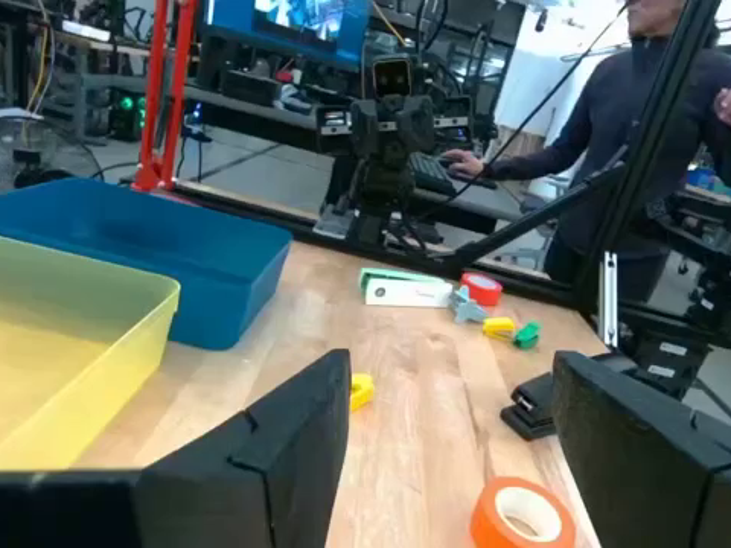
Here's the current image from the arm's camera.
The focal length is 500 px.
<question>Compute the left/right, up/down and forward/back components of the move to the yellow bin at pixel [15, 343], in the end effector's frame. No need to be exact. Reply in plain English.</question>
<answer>The fingertips will meet the yellow bin at pixel [15, 343] after a gripper-frame move of 30 centimetres left, 12 centimetres down and 23 centimetres forward.</answer>
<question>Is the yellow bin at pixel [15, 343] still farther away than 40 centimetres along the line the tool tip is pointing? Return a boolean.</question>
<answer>false</answer>
